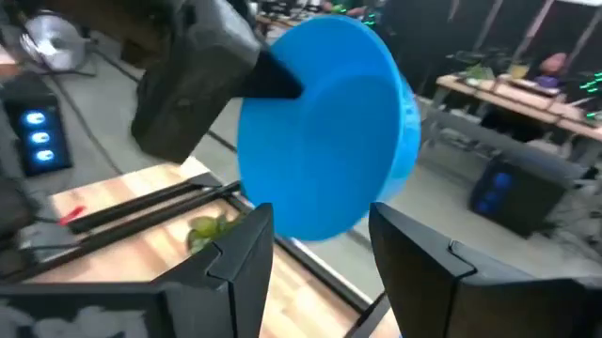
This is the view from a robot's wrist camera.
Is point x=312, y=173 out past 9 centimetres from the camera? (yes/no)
yes

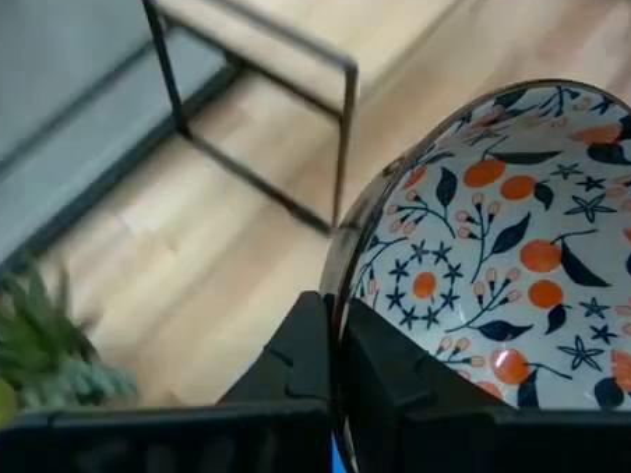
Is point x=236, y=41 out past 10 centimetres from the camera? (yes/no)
yes

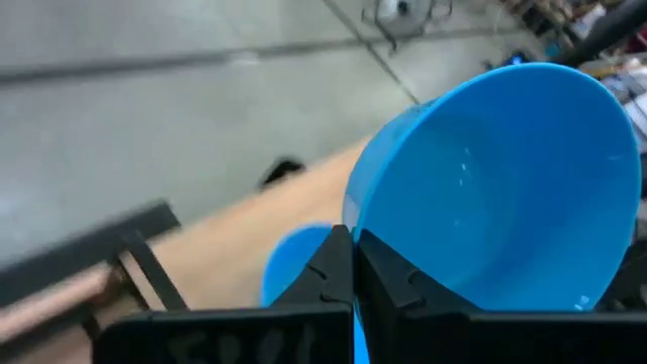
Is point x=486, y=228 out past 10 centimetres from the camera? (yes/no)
yes

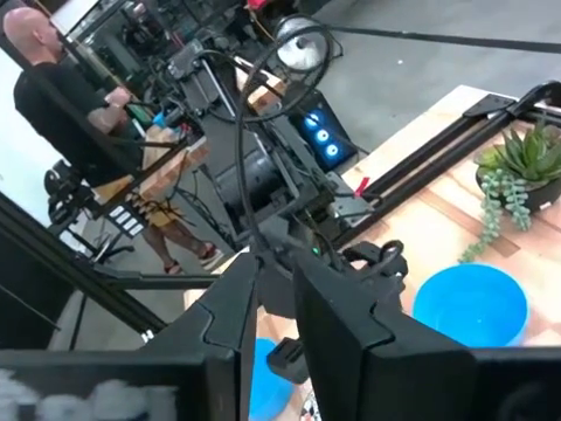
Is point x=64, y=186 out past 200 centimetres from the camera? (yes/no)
no

